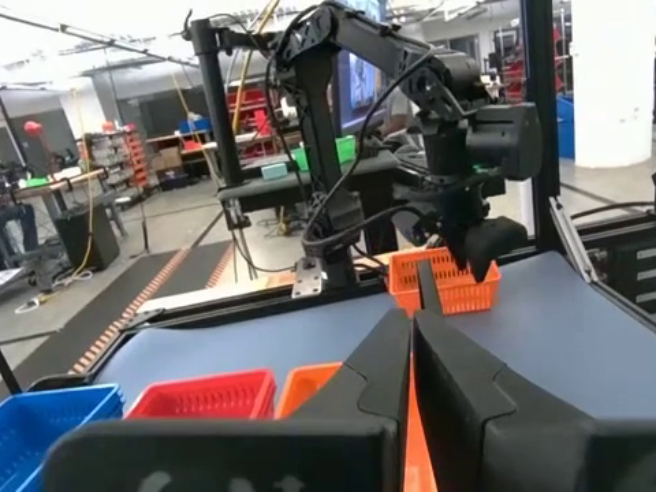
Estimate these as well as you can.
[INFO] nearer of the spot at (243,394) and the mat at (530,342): The spot at (243,394).
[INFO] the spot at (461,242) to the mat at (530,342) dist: 14.7cm.
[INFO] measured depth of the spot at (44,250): 380.7cm.
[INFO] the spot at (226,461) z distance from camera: 3.5cm.
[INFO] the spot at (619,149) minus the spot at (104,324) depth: 50.9cm.
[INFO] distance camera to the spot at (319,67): 63.6cm.
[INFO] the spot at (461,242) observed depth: 50.9cm.
